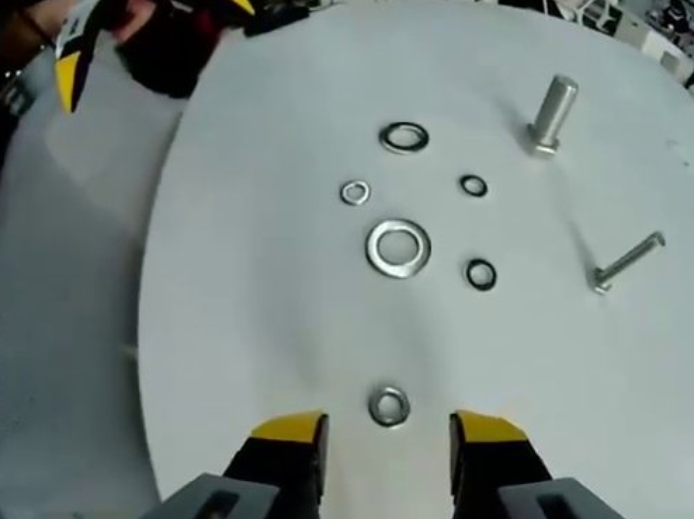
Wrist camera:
Q: Depth check: is point column 183, row 111 in front of point column 569, row 139 from the camera's point of view? (Y/N)
A: N
Q: Give me the depth of point column 380, row 382.
A: Roughly 128 mm.
Q: How much is the distance from point column 197, row 403 to point column 183, row 111?
A: Roughly 295 mm in a straight line.
Q: Please estimate how far point column 134, row 284 lies from point column 380, row 382.
A: It's about 182 mm.
